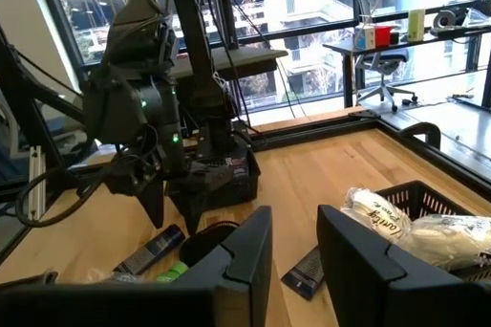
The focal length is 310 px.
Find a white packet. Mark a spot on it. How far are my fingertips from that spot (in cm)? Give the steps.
Where the fingertips would meet: pixel (299, 215), depth ≈ 10.9 cm
White packet: pixel (366, 207), depth ≈ 34.1 cm
Ahead = object depth - fingertip depth = 34.1 - 10.9 = 23.2 cm
Right of the fingertips ≈ 9.6 cm
Down from the fingertips ≈ 3.0 cm
Total distance = √(ahead² + right² + down²) = √(23.2² + 9.6² + 3.0²) = 25.3 cm
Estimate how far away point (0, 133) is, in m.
2.552
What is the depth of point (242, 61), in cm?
112.4
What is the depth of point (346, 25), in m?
3.442
